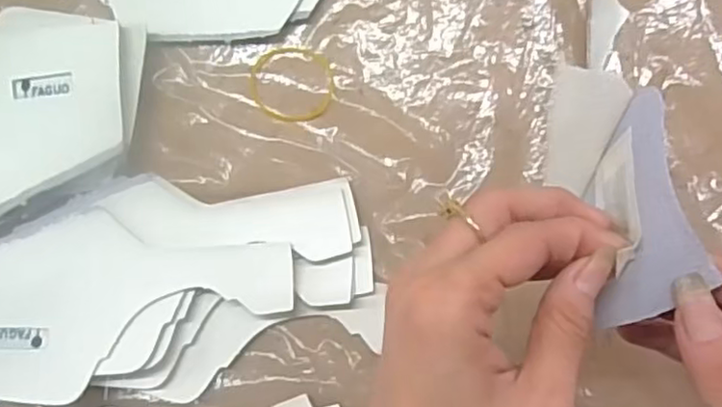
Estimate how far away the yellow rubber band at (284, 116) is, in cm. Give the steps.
Opposite edges: (249, 84), (335, 84)
True span ~ 4.7 cm
Span in pixels = 335 - 249 = 86 px
Focal length ~ 660 px
Distance = focal length * true span / span in pixels = 660 * 4.7 / 86 = 36.1 cm
